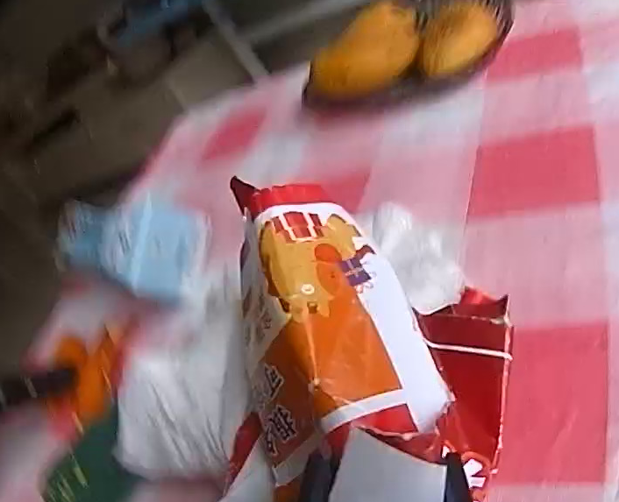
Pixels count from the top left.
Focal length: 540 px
distance from the snack wrapper at (323,323) to the spot at pixel (214,88)? Reply in plain English.
The distance from the snack wrapper at (323,323) to the spot at pixel (214,88) is 62.7 inches.

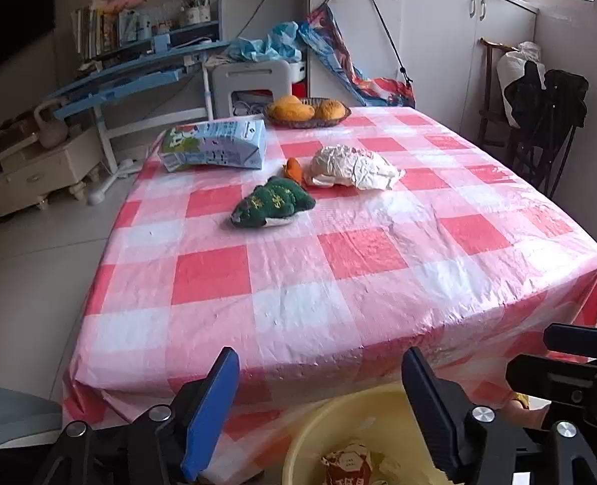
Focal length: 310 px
distance from the blue milk carton at (215,146) to the crumpled white bag at (353,169)? Reply in plain English.
The distance from the blue milk carton at (215,146) to the crumpled white bag at (353,169) is 6.1 inches.

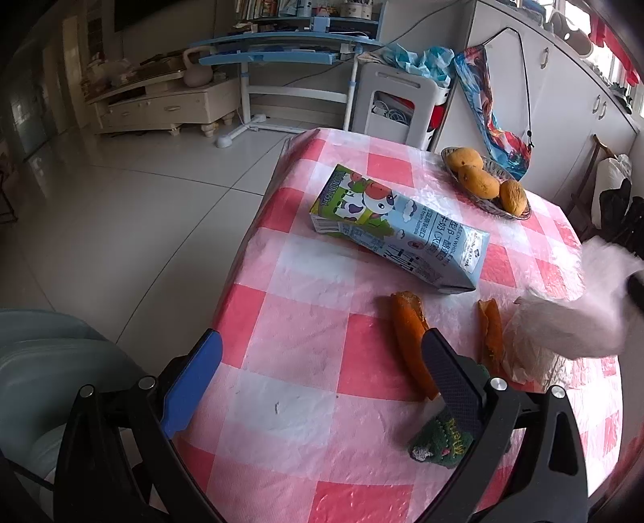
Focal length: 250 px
distance from the pink checked table at (306,321) to the white cart at (398,105)? Reply in plain English.
The distance from the pink checked table at (306,321) to the white cart at (398,105) is 43.3 inches.

